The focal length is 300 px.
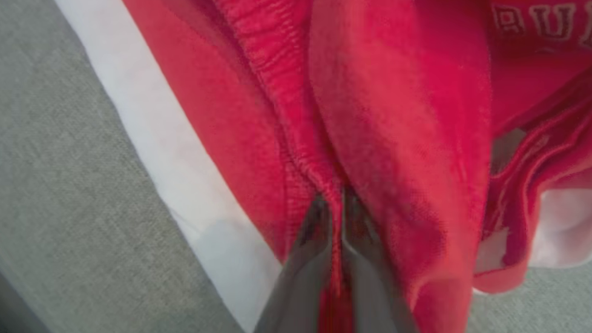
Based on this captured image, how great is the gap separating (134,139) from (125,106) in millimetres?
13

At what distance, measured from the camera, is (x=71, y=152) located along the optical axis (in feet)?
0.394

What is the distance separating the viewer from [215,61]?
114mm

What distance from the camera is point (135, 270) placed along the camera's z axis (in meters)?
0.115

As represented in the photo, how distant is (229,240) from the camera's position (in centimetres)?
11.1

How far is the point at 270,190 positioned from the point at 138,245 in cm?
5.3

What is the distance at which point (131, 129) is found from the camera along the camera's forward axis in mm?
118

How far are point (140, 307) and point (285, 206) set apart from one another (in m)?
0.065

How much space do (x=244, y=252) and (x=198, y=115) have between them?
5.3cm

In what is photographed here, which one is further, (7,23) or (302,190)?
(7,23)

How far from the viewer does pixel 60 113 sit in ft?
0.398

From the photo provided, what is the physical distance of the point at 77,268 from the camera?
11.7 centimetres

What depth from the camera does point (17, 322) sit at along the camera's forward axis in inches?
4.71

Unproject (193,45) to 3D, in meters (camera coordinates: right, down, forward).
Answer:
(-0.037, -0.044, 0.115)

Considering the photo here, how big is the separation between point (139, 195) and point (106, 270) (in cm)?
3.0

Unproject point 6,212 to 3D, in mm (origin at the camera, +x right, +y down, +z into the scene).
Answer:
(-109, 17, 121)

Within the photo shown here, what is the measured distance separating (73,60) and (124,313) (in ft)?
0.318

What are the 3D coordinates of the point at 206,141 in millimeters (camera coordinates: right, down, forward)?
(-33, -9, 114)

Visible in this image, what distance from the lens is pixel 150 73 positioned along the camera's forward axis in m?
0.117
